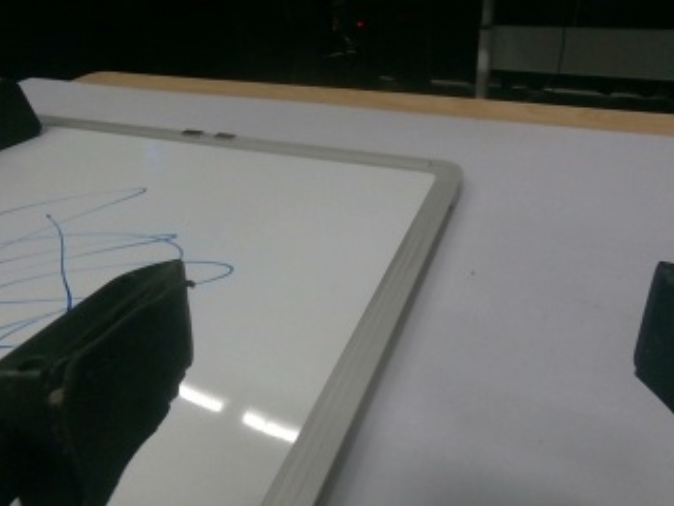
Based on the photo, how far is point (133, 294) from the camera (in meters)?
0.074

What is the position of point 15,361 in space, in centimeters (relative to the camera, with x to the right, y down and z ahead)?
(-3.9, 1.3, 5.9)

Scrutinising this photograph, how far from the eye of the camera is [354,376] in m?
0.187

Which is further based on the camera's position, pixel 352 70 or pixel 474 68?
pixel 352 70

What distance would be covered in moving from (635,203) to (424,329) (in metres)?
0.169

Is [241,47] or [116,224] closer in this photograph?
[116,224]

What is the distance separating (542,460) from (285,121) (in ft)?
1.154

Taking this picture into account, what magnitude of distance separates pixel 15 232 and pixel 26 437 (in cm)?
30.2

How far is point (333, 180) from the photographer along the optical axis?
31.6 cm

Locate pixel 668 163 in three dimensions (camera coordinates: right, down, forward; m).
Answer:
(0.231, -0.062, 0.302)

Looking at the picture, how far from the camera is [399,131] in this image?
385 mm

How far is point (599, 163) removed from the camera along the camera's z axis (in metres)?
0.310

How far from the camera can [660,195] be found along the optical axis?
0.274 meters

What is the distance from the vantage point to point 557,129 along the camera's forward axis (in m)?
0.358

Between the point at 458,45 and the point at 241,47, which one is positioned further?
the point at 458,45

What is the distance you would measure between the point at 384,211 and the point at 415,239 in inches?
1.39

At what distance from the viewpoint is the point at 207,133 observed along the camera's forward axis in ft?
1.303
